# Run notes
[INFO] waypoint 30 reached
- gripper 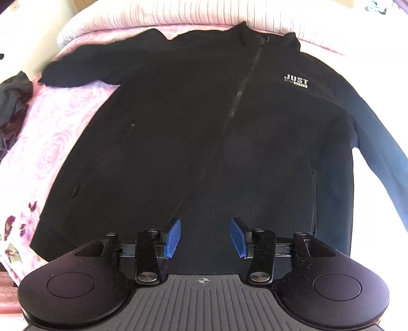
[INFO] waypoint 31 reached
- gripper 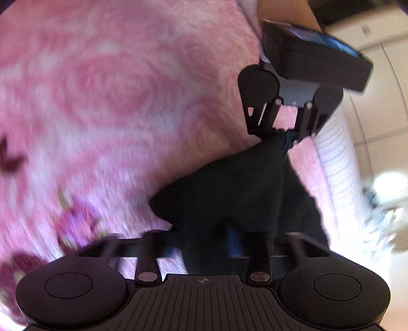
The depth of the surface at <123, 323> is 3.5 cm.
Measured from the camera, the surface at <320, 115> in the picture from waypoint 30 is 28.9 cm away.
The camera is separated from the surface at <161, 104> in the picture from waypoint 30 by 32.6 cm.
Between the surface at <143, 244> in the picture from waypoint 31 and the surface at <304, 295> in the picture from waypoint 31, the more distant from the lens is the surface at <143, 244> in the picture from waypoint 31.
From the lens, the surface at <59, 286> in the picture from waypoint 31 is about 4.1 cm away.
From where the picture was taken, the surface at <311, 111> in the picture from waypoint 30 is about 29.2 cm away.
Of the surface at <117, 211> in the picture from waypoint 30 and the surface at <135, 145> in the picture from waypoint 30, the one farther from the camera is the surface at <135, 145> in the picture from waypoint 30.
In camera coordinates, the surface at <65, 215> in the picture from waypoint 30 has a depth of 26.0 cm.
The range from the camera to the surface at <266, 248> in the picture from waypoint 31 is 7.5 cm.
